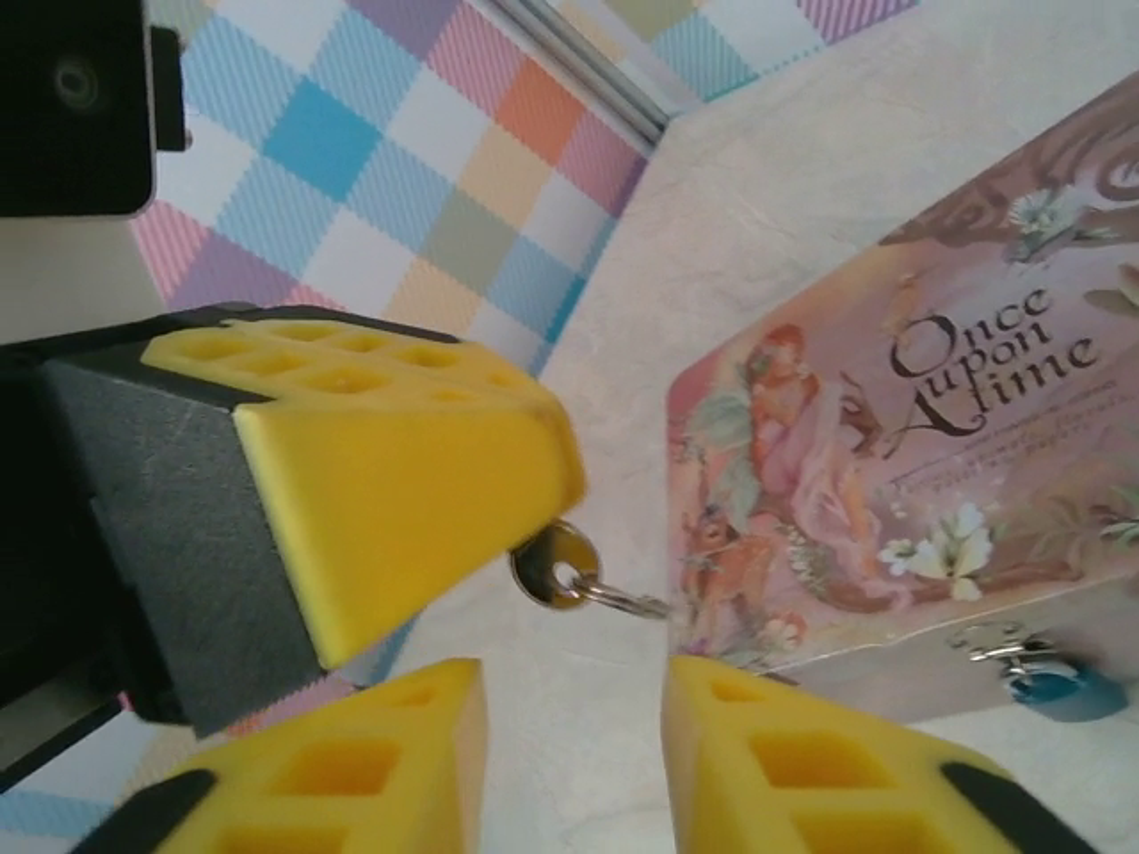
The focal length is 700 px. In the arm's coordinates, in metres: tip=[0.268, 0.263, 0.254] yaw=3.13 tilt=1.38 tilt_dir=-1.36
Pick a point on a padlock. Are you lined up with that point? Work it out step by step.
Padlock: pixel (1056, 692)
Going straight down, the gripper lands: below the picture
Error right in the picture ≈ 0.009 m
Error up in the picture ≈ 0.061 m
Picture right, in the arm's axes = (cos(yaw), sin(yaw)) = (cos(3.13), sin(3.13)) = (-1.000, 0.012)
Picture up, in the arm's axes = (-sin(yaw), cos(yaw)) = (-0.012, -1.000)
Move = error right × picture right + error up × picture up = 0.009 × (-1.000, 0.012) + 0.061 × (-0.012, -1.000) = (-0.010, -0.061) m
Goal = tip + move = (0.268, 0.263) + (-0.010, -0.061) = (0.258, 0.202) m
Length of the move = √((-0.010)² + (-0.061)²) = 0.062 m
Lined up (within 0.02 m)? 0.062 ≥ 0.02, so no
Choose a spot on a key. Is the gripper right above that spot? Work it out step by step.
Key: pixel (556, 575)
Going straight down, the gripper lands: below the picture
Error right in the picture ≈ 0.001 m
Error up in the picture ≈ 0.016 m
Picture right, in the arm's axes = (cos(yaw), sin(yaw)) = (cos(3.13), sin(3.13)) = (-1.000, 0.012)
Picture up, in the arm's axes = (-sin(yaw), cos(yaw)) = (-0.012, -1.000)
Move = error right × picture right + error up × picture up = 0.001 × (-1.000, 0.012) + 0.016 × (-0.012, -1.000) = (-0.001, -0.016) m
Goal = tip + move = (0.268, 0.263) + (-0.001, -0.016) = (0.267, 0.247) m
Length of the move = √((-0.001)² + (-0.016)²) = 0.016 m
Lined up (within 0.02 m)? 0.016 < 0.02, so yes
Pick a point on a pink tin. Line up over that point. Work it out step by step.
Pink tin: pixel (926, 463)
Going straight down, the gripper lands: below the picture
Error right in the picture ≈ 0.018 m
Error up in the picture ≈ 0.127 m
Picture right, in the arm's axes = (cos(yaw), sin(yaw)) = (cos(3.13), sin(3.13)) = (-1.000, 0.012)
Picture up, in the arm's axes = (-sin(yaw), cos(yaw)) = (-0.012, -1.000)
Move = error right × picture right + error up × picture up = 0.018 × (-1.000, 0.012) + 0.127 × (-0.012, -1.000) = (-0.020, -0.127) m
Goal = tip + move = (0.268, 0.263) + (-0.020, -0.127) = (0.248, 0.136) m
Length of the move = √((-0.020)² + (-0.127)²) = 0.129 m
Lined up to begin with (within 0.02 m)? 0.129 ≥ 0.02, so no
